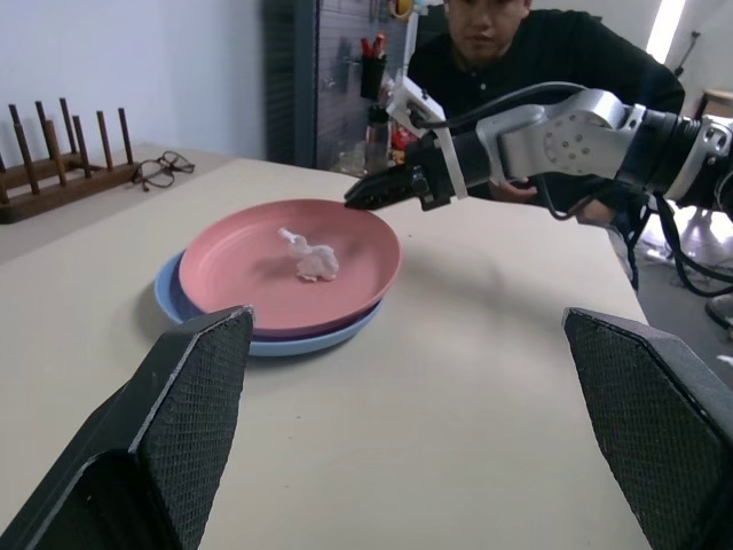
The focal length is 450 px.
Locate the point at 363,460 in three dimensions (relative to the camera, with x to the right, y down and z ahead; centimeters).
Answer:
(-0.3, 10.6, 25.7)

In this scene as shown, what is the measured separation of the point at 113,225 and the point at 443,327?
1.298ft

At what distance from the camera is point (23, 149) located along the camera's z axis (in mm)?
569

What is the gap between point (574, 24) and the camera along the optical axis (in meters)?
0.852

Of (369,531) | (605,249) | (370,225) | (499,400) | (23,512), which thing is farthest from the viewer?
(605,249)

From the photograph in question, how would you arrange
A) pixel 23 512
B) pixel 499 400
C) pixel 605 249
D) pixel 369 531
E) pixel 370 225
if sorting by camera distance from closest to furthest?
pixel 23 512 < pixel 369 531 < pixel 499 400 < pixel 370 225 < pixel 605 249

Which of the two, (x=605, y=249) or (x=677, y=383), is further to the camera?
(x=605, y=249)

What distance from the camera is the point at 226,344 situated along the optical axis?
0.087 meters

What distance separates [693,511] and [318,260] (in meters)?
0.355

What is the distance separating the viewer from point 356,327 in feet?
1.109

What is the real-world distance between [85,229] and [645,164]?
55.3 cm

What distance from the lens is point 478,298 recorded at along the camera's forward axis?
423 mm

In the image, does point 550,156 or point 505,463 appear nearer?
point 505,463

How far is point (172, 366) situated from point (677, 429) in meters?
0.077

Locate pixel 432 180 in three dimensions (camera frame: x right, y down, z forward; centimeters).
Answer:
(5.6, -8.4, 39.5)

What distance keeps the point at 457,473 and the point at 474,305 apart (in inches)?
7.30

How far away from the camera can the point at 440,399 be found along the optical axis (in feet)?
1.001

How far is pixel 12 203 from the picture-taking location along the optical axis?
501mm

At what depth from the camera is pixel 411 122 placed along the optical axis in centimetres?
38.1

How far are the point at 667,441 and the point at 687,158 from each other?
0.338 meters

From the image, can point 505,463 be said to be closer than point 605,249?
Yes

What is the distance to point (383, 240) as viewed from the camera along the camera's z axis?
42.0 centimetres

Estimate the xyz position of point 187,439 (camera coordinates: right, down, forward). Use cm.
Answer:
(-2.8, 2.5, 6.9)
